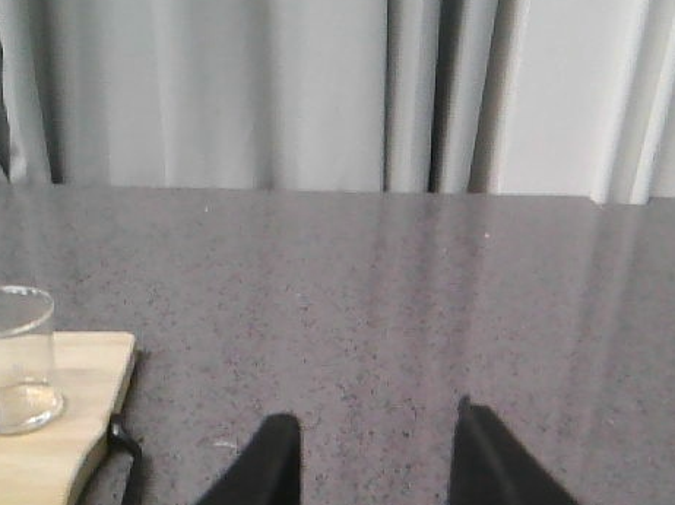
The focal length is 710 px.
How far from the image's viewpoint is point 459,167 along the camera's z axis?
79.8 centimetres

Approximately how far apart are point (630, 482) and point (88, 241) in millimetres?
475

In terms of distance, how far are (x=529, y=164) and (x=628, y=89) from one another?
0.13 m

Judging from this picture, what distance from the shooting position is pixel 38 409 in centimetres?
38.1

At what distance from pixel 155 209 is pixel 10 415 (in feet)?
1.19

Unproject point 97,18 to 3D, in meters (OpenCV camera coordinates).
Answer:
(-0.232, -0.227, 0.723)

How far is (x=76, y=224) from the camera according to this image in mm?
672

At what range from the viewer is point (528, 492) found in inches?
3.33

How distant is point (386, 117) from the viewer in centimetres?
76.9

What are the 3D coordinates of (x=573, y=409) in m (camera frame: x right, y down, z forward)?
(0.148, 0.099, 0.440)

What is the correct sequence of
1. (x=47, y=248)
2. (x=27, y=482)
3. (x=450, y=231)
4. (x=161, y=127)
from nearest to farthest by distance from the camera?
(x=27, y=482) < (x=47, y=248) < (x=450, y=231) < (x=161, y=127)

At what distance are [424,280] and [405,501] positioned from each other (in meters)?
0.26

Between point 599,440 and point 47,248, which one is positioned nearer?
point 599,440

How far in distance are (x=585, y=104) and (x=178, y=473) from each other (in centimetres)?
59.7

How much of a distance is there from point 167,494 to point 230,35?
48.9cm

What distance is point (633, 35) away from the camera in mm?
730

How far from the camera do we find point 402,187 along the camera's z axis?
80.0 centimetres

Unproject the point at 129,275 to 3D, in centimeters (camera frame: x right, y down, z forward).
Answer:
(-16.5, 1.8, 58.5)

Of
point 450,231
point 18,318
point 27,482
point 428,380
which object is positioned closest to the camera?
point 27,482

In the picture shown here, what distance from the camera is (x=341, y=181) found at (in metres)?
0.80

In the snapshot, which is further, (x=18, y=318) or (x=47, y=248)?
(x=47, y=248)

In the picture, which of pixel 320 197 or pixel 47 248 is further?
pixel 320 197

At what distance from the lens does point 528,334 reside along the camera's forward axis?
52.2 cm
